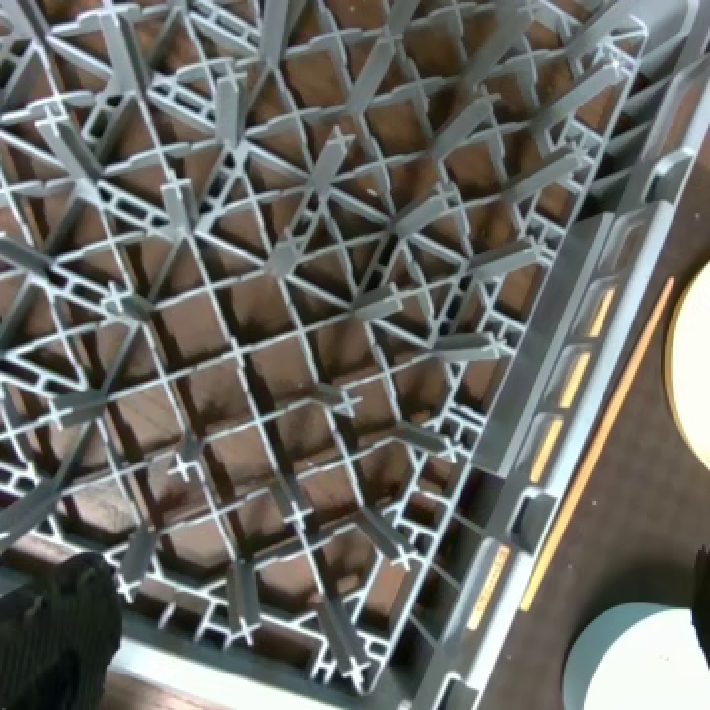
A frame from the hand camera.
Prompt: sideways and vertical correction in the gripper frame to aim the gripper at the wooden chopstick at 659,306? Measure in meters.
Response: Go 0.18 m to the right and 0.09 m down.

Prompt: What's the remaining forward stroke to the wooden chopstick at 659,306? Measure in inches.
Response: 13 in more.

